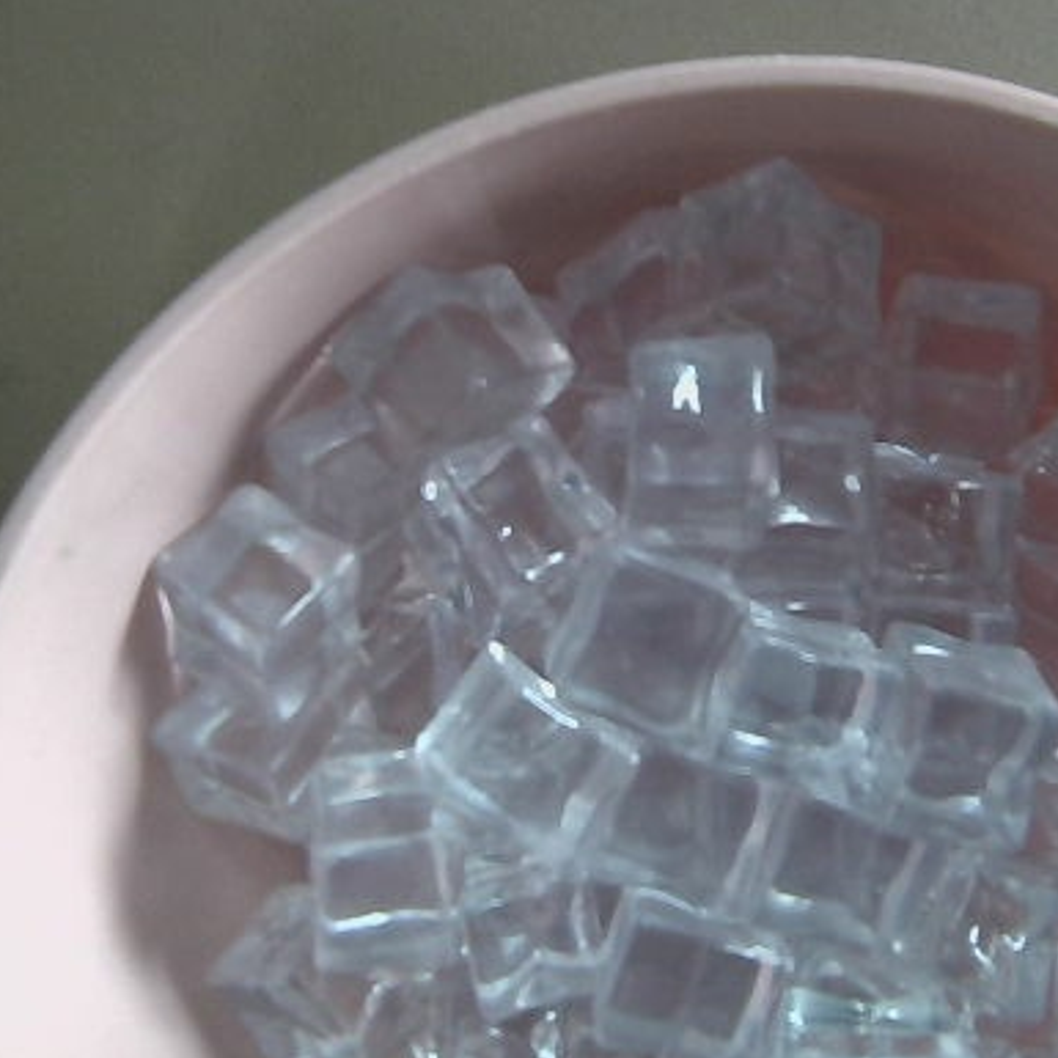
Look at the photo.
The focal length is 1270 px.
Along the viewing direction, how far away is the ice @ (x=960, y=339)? roughly 193 mm
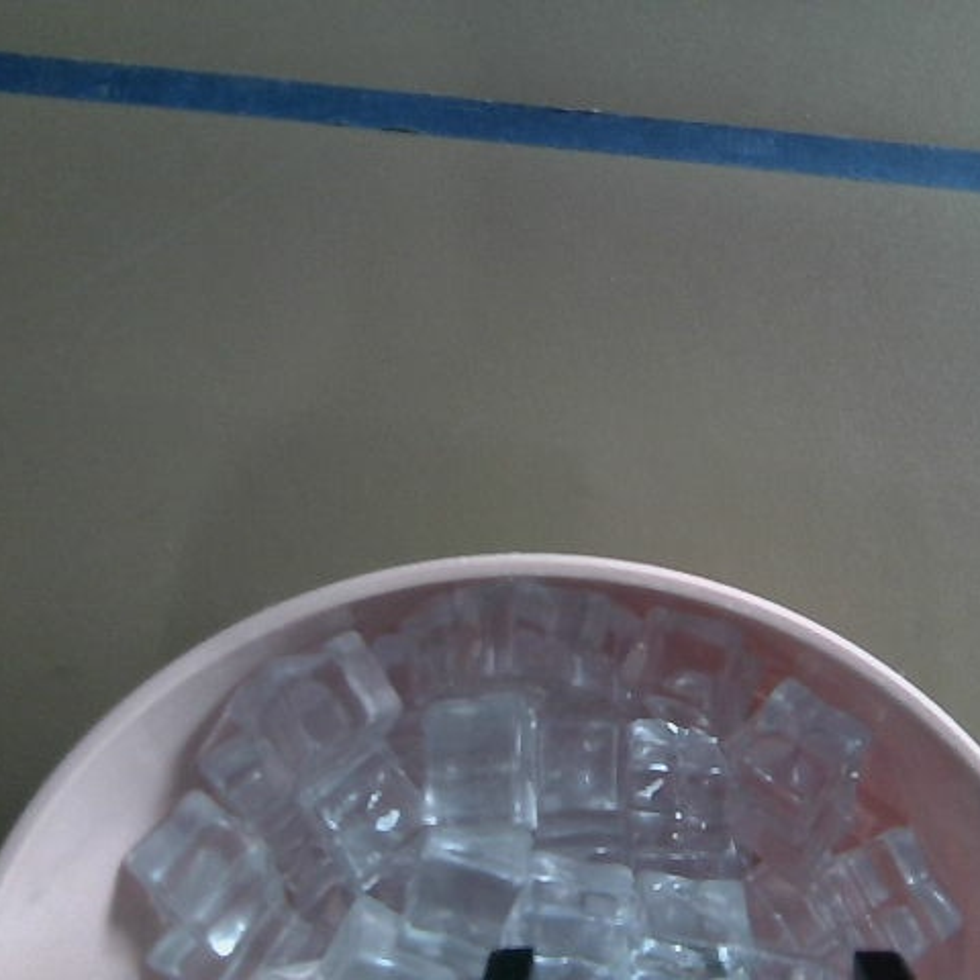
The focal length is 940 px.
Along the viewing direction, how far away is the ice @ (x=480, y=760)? roughly 195 mm
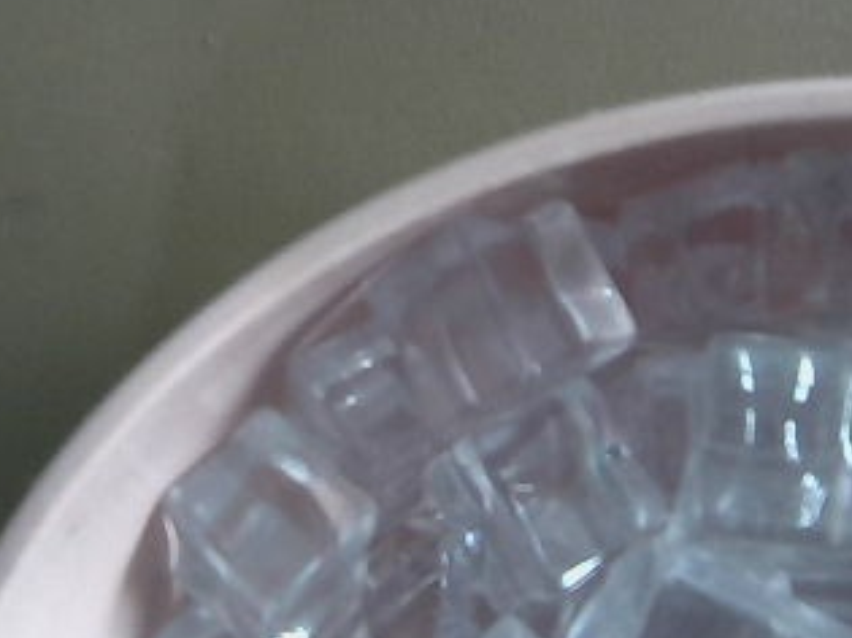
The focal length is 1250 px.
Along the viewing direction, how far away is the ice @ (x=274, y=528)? roughly 167 mm
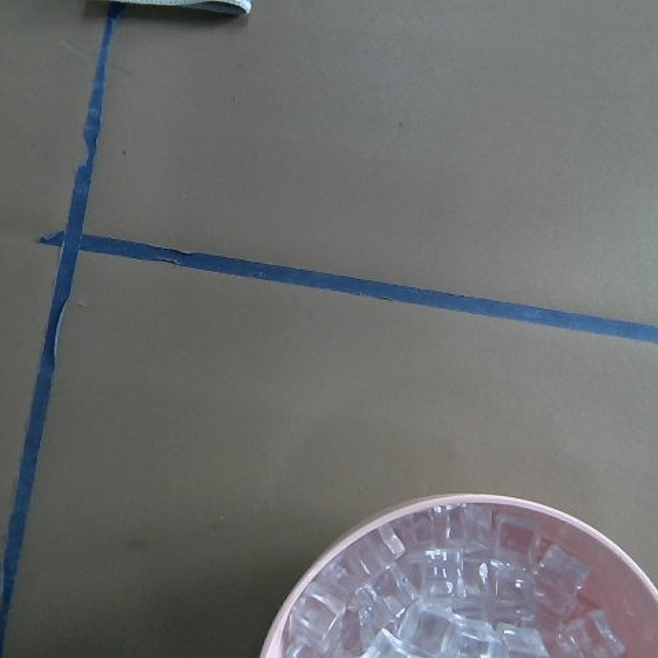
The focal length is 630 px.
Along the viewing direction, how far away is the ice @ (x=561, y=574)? roughly 333 mm
